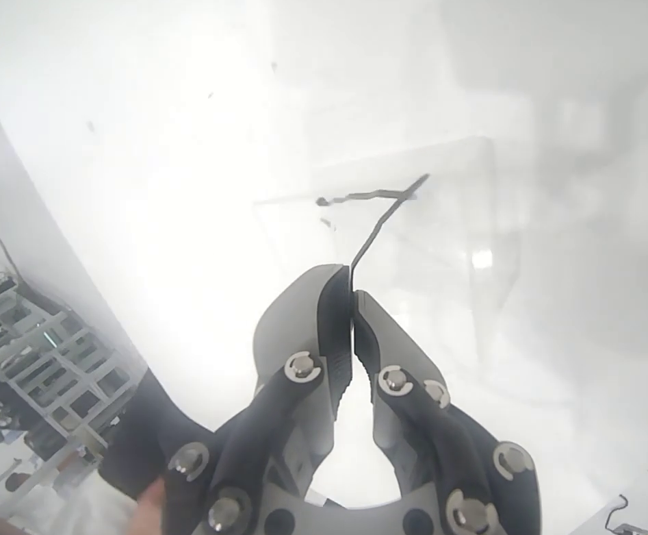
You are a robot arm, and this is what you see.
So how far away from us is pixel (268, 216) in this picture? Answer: Roughly 21.7 centimetres
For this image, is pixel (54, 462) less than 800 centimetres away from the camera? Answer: Yes
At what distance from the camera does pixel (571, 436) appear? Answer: Roughly 17.8 centimetres
